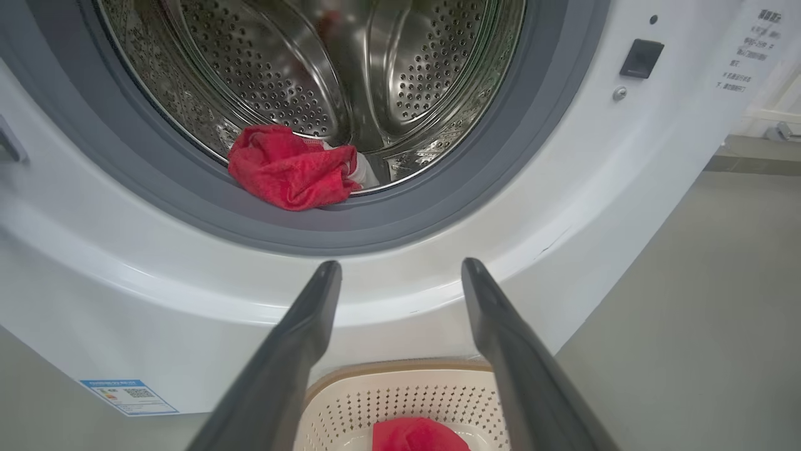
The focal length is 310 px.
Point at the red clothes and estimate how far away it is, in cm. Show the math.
Pixel: (288, 168)
Edges: (229, 152), (359, 189)
Span in the image = √((359 - 229)² + (189 - 152)²) = 135 px
True span ≈ 12.2 cm
Depth = focal length · true span / span in the image = 310 · 12.2 / 135 = 28.0 cm
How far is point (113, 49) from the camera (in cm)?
19.3
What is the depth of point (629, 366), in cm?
50.9
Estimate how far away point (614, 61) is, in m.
0.19
